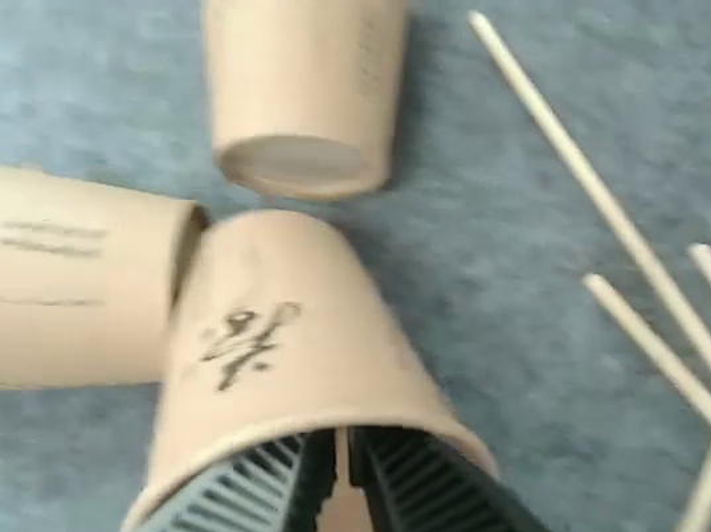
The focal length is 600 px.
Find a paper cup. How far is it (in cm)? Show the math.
Position in the image: (82, 260)
Endpoints: (92, 183), (92, 384)
Span in pixels = 384 - 183 = 201 px
True span ~ 5.4 cm
Depth = focal length * true span / span in pixels = 600 * 5.4 / 201 = 16.1 cm
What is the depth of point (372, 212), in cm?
21.4
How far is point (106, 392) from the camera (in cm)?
20.4
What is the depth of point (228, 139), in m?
0.168
